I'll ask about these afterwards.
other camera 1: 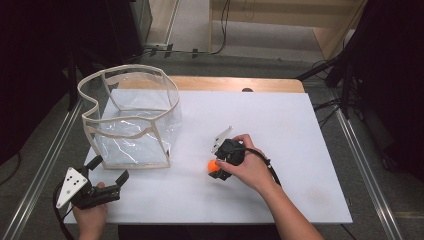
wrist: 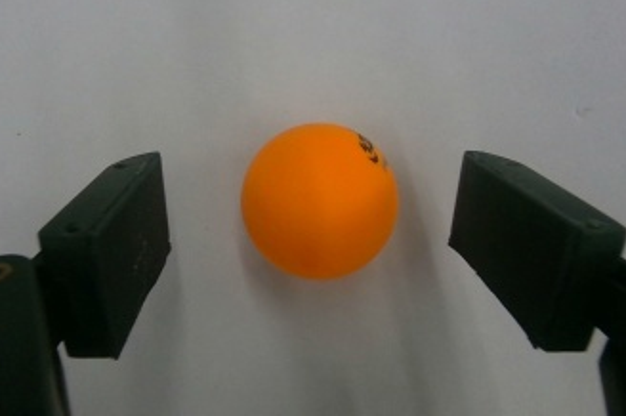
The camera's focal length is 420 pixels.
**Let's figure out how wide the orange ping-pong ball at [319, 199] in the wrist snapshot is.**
3.8 centimeters

